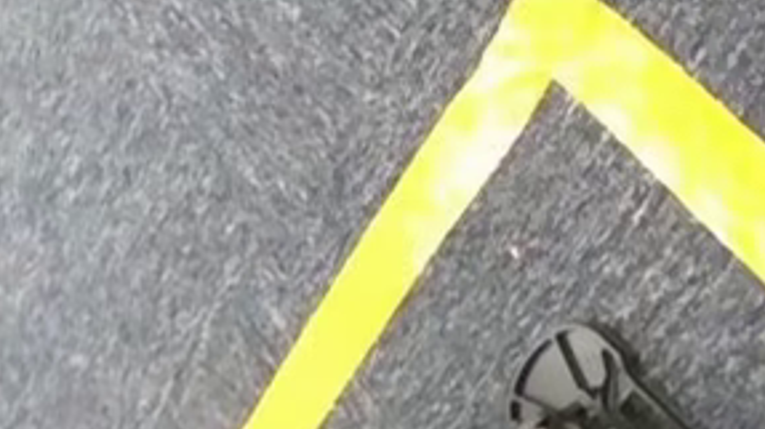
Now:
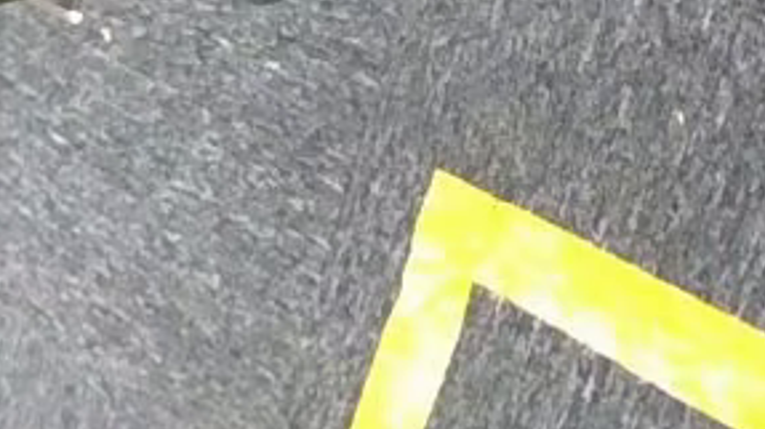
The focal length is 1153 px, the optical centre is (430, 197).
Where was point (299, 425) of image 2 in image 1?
[344, 174]
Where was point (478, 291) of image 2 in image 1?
[554, 89]
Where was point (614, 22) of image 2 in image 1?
out of view
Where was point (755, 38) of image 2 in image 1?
out of view
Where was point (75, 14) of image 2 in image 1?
out of view
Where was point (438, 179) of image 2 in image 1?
out of view
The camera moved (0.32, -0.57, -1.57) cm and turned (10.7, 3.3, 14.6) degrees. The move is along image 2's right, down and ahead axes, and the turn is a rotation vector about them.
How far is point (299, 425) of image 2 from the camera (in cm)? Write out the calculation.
Same point in image 1: (344, 174)
Lens distortion: small
Corrected for the turn = (344, 174) rotated by (-10.7, -3.3, -14.6) degrees = (300, 421)
Parallax in y = 421 - 425 = -4 px, too small to triangulate
Depth by eye ≈ 63.7 cm
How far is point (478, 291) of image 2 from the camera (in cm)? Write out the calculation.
Same point in image 1: (554, 89)
Lens distortion: small
Corrected for the turn = (554, 89) rotated by (-10.7, -3.3, -14.6) degrees = (484, 283)
Parallax in y = 283 - 291 = -8 px, too small to triangulate
Depth by eye ≈ 56.5 cm
